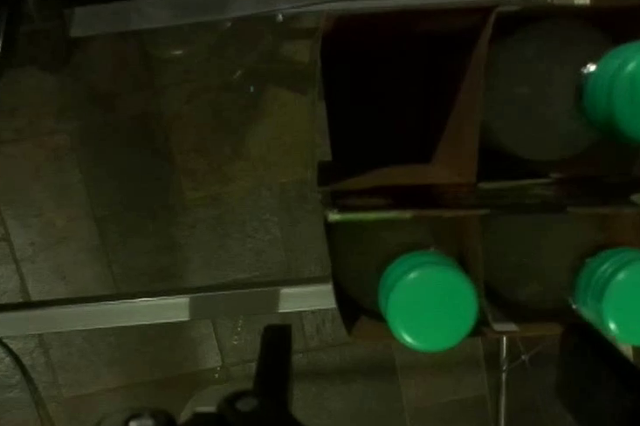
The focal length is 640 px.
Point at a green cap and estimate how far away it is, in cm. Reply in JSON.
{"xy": [426, 290], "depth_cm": 17.0}
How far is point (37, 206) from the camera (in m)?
1.078
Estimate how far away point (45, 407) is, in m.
1.189
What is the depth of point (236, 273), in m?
1.122
